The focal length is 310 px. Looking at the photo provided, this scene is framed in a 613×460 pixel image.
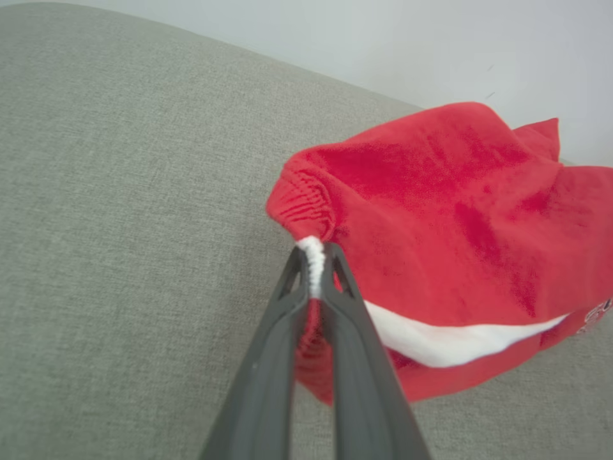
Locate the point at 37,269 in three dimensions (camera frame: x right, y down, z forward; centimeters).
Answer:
(-10.6, 1.6, 12.2)

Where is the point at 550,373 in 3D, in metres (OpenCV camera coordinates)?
(0.128, 0.075, 0.159)

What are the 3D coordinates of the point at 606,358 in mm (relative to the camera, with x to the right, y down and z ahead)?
(178, 76, 177)

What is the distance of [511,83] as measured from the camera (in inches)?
18.51

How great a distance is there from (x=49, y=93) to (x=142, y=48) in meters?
0.09

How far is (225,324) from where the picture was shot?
128mm

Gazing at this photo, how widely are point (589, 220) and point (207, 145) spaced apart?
0.20m

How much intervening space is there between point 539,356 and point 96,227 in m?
0.23

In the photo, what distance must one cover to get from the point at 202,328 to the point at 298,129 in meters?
0.15

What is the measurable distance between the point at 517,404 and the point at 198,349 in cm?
14.8

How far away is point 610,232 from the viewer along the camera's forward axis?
0.447 ft

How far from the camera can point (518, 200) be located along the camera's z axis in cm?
14.2

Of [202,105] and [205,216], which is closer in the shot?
[205,216]

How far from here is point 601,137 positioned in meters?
0.54

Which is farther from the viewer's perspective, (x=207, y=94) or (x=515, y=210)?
(x=207, y=94)

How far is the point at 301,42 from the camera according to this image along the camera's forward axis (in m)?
0.43

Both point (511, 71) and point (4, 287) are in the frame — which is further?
point (511, 71)

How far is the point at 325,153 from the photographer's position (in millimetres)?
118

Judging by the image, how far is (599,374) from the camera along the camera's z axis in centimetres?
16.8

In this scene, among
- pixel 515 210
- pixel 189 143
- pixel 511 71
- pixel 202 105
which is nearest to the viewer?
pixel 515 210

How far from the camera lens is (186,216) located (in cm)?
15.1

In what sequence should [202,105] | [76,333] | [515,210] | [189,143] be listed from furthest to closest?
[202,105] → [189,143] → [515,210] → [76,333]

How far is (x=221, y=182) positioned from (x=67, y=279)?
8.2cm
